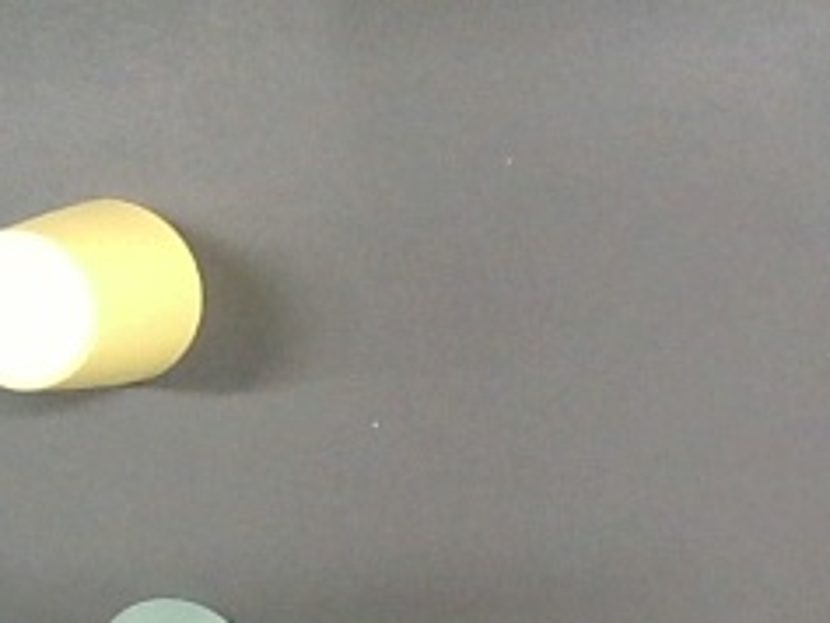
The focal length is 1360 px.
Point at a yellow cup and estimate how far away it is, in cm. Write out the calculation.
Position in the image: (78, 299)
Opposite edges: (49, 215), (92, 385)
Apparent size = sqrt((92 - 49)^2 + (385 - 215)^2) = 175 px
Physical size ≈ 6.4 cm
Depth = focal length * physical size / apparent size = 1360 * 6.4 / 175 = 49.7 cm
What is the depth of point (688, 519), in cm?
56.9
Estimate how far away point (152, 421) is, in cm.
56.9
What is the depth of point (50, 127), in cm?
54.6
